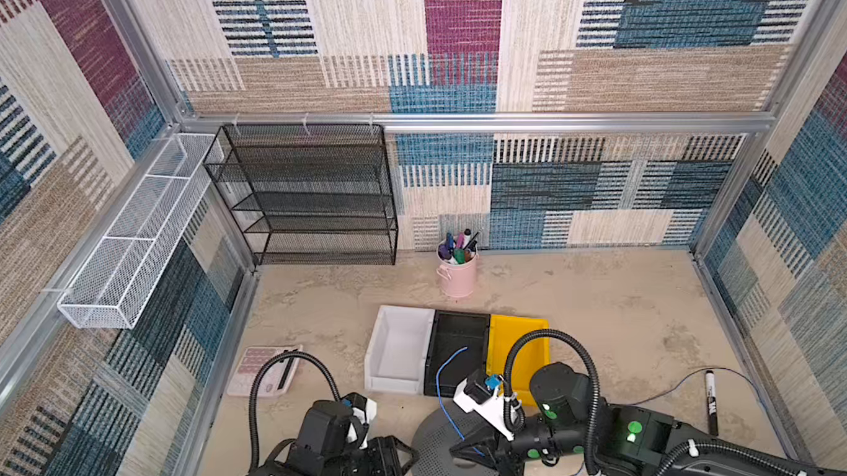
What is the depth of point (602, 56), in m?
0.90
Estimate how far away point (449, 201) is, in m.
1.16
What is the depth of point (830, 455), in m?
0.85
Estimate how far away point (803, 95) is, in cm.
91.2
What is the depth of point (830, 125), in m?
0.84
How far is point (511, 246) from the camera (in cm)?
128.3
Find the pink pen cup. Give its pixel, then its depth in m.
(460, 281), 1.104 m
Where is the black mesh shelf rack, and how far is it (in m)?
(302, 194), 1.128 m
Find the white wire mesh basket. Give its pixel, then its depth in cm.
(112, 289), 71.2 cm
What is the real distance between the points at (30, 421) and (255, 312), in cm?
52.6
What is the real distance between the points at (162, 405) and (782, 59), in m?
1.36
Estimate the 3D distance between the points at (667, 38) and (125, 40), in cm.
97.1
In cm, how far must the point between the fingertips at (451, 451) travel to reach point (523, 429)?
12.2
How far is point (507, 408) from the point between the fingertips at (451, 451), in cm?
12.9
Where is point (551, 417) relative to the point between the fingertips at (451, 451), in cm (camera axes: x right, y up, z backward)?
11.9, 7.7, 11.2
